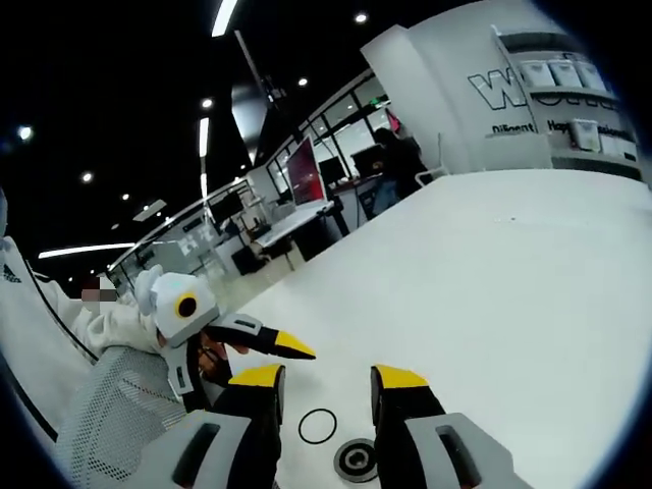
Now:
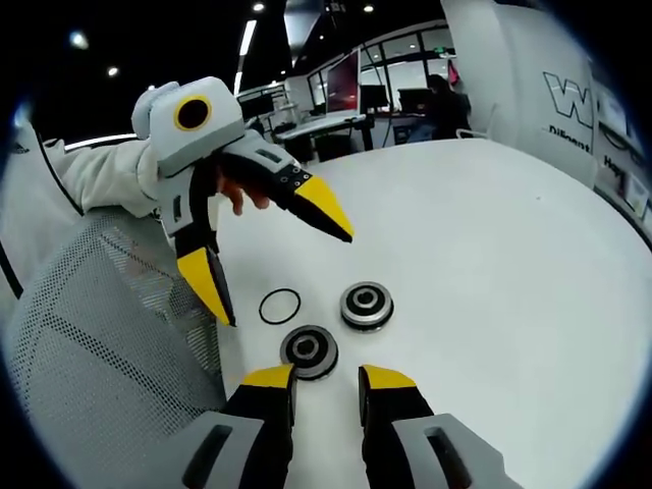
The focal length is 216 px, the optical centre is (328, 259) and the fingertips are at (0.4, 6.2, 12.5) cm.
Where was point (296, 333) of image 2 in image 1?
[344, 449]
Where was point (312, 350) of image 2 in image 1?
[363, 460]
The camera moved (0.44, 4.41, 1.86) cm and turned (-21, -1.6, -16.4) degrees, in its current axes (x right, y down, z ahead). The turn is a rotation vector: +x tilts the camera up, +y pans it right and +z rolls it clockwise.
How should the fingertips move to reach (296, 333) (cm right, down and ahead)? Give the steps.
Match in image 1: (344, 449)
Lens distortion: too large to triangulate
Depth ~ 15.6 cm
Right of the camera ~ -2.4 cm
Down from the camera ~ 5.6 cm
Offset = (right, down, depth) - fingertips = (-2.4, 5.6, 15.6) - (0.4, 6.2, 12.5) = (-2.8, -0.6, 3.1) cm
If I closed now, would that point be between the fingertips? no
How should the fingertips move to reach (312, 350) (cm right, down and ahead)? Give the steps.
Match in image 1: (363, 460)
Lens distortion: too large to triangulate
Depth ~ 14.2 cm
Right of the camera ~ -1.2 cm
Down from the camera ~ 6.4 cm
Offset = (right, down, depth) - fingertips = (-1.2, 6.4, 14.2) - (0.4, 6.2, 12.5) = (-1.6, 0.2, 1.7) cm
If I closed now, would that point be between the fingertips? no
